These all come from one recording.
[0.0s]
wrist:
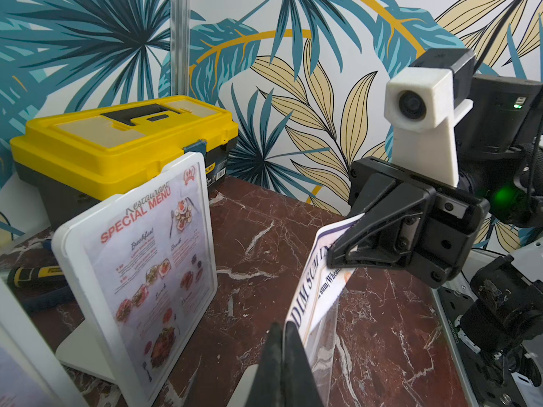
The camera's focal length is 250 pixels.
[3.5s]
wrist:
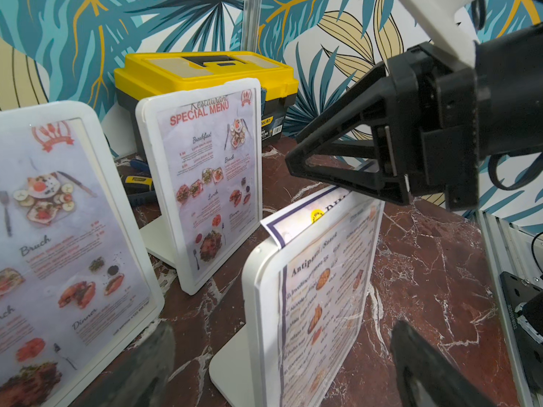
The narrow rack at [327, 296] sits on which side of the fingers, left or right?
Right.
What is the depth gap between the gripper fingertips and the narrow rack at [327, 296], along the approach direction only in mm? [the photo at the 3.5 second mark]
67 millimeters.
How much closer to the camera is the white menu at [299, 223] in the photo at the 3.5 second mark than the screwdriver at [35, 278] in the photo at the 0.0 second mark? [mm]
195 millimeters.
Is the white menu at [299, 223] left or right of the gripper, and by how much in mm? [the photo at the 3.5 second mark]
8 millimeters to the right.
